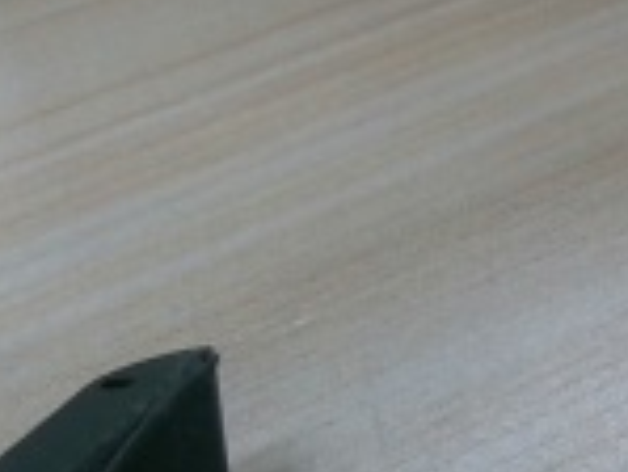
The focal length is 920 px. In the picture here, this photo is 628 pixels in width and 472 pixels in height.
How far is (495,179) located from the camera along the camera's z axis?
4.88 inches

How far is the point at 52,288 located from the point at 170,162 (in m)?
0.02

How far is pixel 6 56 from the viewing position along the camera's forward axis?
6.09 inches

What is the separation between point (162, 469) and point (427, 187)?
0.197 feet

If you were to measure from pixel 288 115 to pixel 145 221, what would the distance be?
2.5 centimetres

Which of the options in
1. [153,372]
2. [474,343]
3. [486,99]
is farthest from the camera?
[486,99]

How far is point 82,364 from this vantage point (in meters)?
0.12

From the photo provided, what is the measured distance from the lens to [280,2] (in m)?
0.15

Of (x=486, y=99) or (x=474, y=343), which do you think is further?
(x=486, y=99)

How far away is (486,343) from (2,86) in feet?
0.28

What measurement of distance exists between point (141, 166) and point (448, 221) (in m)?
0.04

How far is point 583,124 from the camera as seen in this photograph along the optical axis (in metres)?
0.13

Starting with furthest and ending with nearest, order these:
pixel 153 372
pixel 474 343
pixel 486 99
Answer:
1. pixel 486 99
2. pixel 474 343
3. pixel 153 372

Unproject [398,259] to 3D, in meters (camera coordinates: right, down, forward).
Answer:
(0.011, 0.003, 0.120)

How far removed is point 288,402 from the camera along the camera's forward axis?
0.11 metres

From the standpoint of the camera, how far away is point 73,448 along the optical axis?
0.245 ft

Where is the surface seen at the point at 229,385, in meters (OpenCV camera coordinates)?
(-0.010, 0.018, 0.114)

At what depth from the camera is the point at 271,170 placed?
13.2 cm

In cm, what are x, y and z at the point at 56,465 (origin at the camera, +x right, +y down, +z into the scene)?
(-1.8, 1.7, 7.2)

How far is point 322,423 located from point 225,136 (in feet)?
0.15

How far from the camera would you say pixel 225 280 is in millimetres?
123

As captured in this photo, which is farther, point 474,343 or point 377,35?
point 377,35

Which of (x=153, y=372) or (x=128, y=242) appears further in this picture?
(x=128, y=242)
